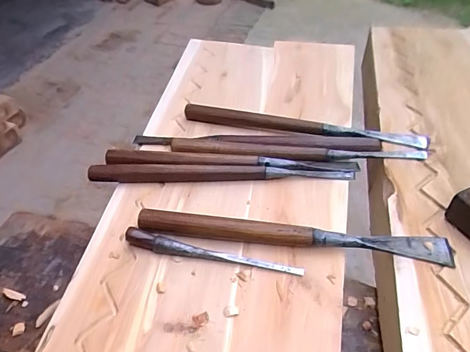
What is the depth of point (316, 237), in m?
0.30
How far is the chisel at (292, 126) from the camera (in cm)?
41.3
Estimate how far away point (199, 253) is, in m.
0.29
